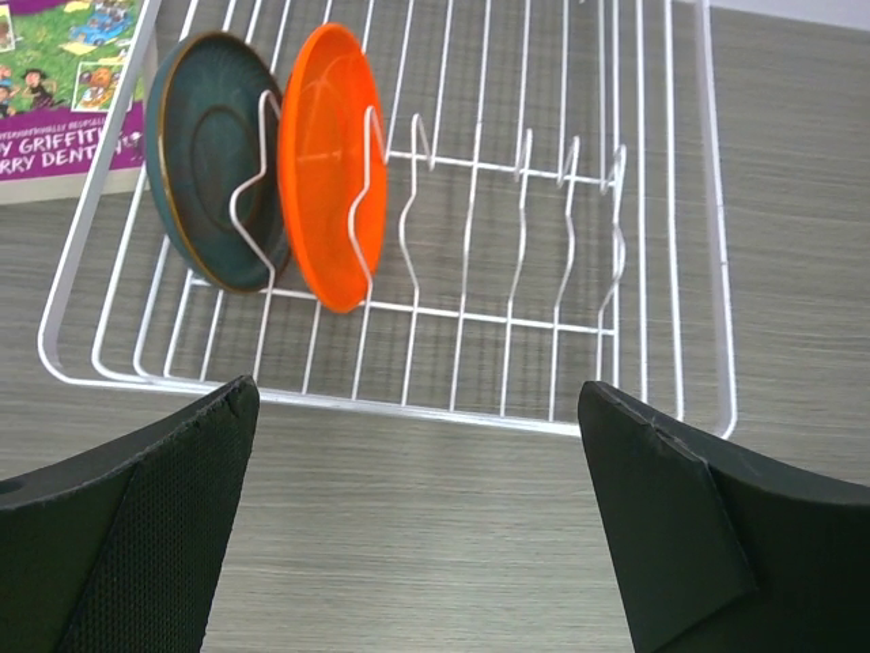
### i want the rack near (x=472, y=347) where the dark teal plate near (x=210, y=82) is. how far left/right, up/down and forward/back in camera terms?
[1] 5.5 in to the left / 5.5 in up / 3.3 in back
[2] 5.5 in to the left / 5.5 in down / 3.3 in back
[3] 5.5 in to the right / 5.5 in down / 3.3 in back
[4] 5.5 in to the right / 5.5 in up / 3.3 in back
1

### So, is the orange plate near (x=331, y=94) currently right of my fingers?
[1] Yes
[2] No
2

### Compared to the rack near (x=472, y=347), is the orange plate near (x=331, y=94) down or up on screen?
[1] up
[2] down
1

